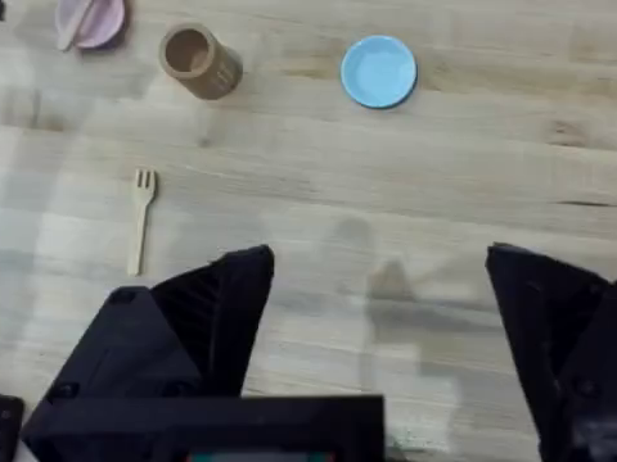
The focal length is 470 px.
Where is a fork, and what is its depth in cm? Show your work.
Position in the image: (144, 186)
Edge pixels: (138, 274), (145, 169)
Size in pixels = √((145 - 138)² + (274 - 169)²) = 105 px
Real size ≈ 11.4 cm
Distance = focal length · real size / size in pixels = 470 · 11.4 / 105 = 51.0 cm
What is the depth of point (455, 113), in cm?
49.7
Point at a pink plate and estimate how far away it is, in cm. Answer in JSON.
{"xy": [102, 25], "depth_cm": 52.6}
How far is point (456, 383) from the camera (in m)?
0.469
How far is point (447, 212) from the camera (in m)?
0.487
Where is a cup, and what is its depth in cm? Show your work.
Position in the image: (198, 62)
Edge pixels: (180, 82), (218, 42)
Size in pixels = √((218 - 180)² + (82 - 42)²) = 55 px
Real size ≈ 5.4 cm
Distance = focal length · real size / size in pixels = 470 · 5.4 / 55 = 46.1 cm
